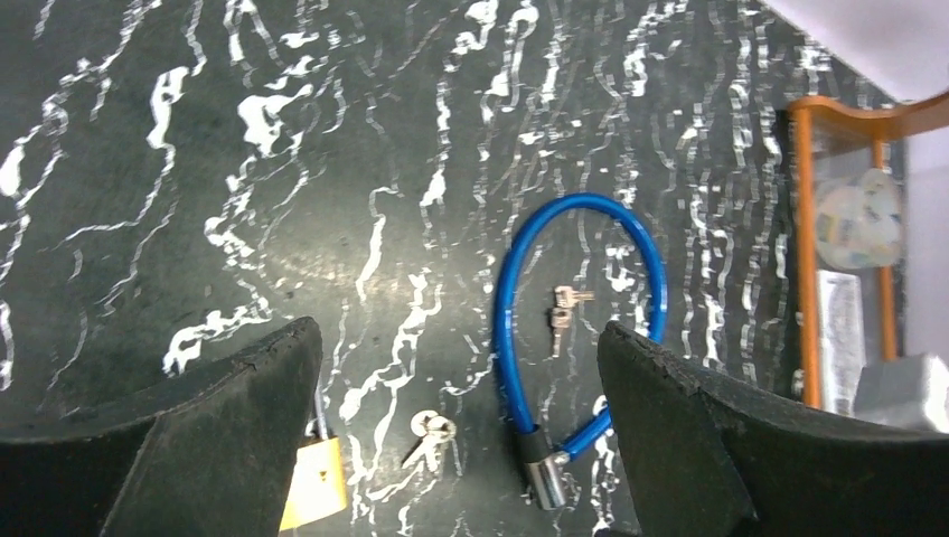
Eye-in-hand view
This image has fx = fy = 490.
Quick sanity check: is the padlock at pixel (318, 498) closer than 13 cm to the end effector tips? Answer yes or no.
no

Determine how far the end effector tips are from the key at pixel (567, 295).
Distance is 26.7 cm.

